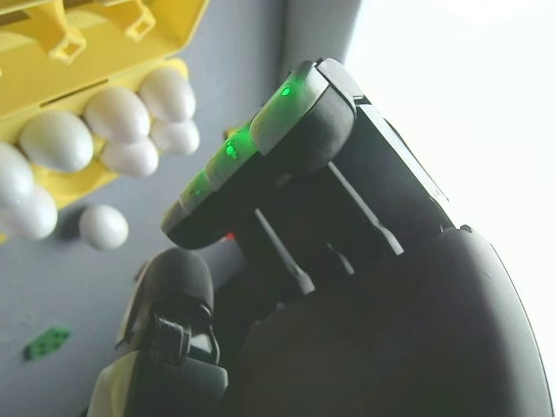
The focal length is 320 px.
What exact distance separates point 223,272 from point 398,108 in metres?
0.54

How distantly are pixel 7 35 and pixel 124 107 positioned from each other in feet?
0.22

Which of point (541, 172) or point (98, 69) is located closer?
point (98, 69)

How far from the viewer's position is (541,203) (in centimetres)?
32.0

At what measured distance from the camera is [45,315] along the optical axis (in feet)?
1.22

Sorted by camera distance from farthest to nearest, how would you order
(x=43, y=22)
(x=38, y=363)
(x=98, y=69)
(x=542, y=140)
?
(x=38, y=363)
(x=542, y=140)
(x=98, y=69)
(x=43, y=22)

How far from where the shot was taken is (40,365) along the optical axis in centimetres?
42.4

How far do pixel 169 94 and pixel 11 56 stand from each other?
89 mm

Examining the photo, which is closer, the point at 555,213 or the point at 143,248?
the point at 555,213

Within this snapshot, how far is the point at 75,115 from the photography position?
0.717 feet

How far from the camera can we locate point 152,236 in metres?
0.44

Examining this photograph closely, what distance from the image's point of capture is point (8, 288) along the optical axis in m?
0.31

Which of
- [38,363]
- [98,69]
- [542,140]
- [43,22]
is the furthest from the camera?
[38,363]

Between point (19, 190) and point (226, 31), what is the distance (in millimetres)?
218

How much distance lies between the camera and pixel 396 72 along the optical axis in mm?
333

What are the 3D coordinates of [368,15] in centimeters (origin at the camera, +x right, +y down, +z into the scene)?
(8.7, -18.8, 30.9)

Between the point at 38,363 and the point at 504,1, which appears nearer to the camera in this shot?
the point at 504,1

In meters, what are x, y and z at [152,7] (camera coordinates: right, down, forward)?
(-0.086, -0.139, 0.231)

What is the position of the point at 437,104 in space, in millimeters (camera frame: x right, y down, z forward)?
(168, -110, 326)

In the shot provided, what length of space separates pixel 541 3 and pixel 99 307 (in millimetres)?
572

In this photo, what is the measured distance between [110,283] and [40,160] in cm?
26.7

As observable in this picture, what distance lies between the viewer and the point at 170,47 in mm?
241

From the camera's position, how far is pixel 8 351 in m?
0.36
